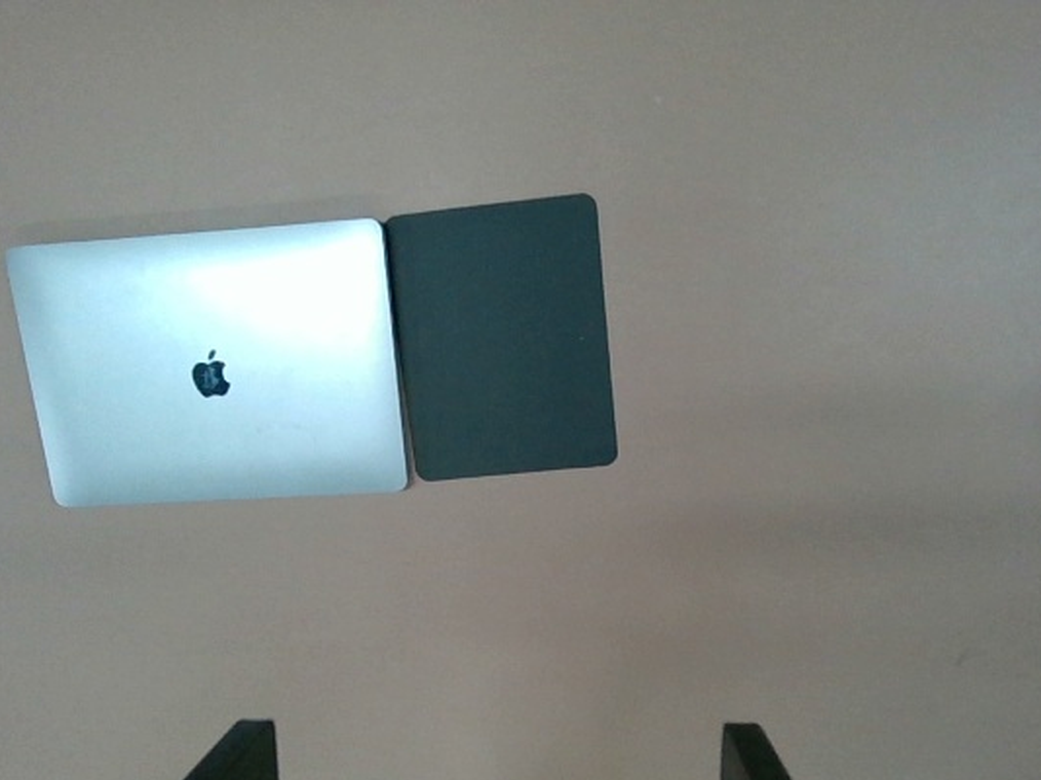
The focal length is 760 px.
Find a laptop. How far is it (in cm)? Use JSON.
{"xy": [217, 365], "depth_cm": 59.6}
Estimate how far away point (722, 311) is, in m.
0.58
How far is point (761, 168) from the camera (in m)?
0.56
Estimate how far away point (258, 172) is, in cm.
57.4
